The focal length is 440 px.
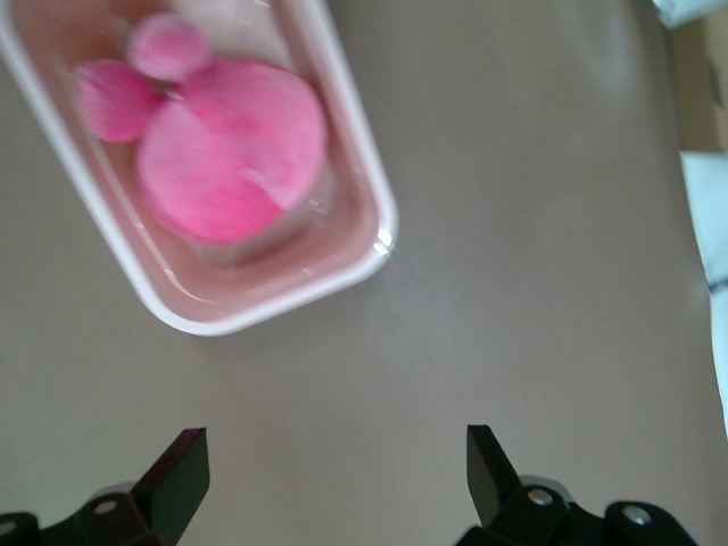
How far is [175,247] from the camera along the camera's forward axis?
446 millimetres

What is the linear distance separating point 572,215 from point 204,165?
1.512ft

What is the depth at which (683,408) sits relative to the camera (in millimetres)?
687

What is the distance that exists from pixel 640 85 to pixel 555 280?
0.265m

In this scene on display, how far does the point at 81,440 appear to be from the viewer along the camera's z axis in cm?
55.0

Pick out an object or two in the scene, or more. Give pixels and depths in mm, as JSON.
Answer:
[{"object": "box", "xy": [365, 246], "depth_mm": 411}, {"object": "toy", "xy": [228, 148], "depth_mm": 350}]

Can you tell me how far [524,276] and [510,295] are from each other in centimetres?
3.1

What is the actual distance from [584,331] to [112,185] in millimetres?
606

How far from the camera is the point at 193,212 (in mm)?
368

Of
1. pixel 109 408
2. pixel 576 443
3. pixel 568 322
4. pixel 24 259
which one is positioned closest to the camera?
pixel 24 259

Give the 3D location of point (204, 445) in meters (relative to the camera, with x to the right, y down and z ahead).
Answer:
(-0.058, 0.060, 0.155)

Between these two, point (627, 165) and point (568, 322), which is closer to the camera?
point (627, 165)

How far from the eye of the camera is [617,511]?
0.098 m

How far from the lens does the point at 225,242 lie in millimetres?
402

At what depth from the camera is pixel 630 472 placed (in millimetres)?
703

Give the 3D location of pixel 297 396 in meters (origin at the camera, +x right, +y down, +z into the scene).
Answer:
(-0.092, 0.161, 0.582)

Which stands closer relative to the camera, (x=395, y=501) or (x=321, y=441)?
(x=321, y=441)

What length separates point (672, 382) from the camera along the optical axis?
67.2 centimetres
